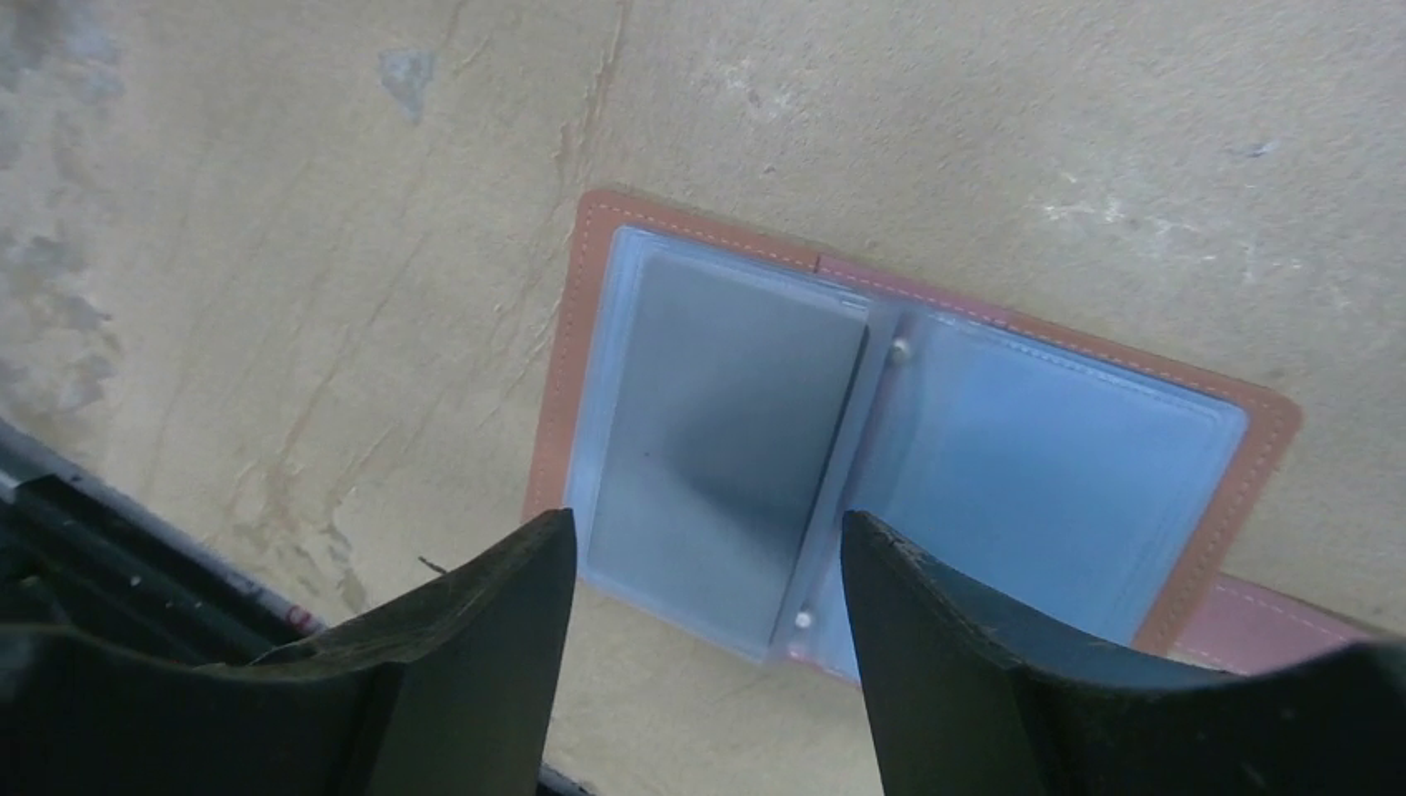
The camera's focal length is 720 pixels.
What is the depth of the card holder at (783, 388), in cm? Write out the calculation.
True size ≈ 16.4 cm
Opposite edges: (547, 382), (1207, 585)
Size in pixels = sqrt((1207 - 547)^2 + (585 - 382)^2) = 691 px
Distance from the camera = focal length * true size / size in pixels = 720 * 16.4 / 691 = 17.1 cm
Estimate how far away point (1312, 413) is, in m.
0.143
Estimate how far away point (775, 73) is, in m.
0.154
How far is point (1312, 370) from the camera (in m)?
0.141
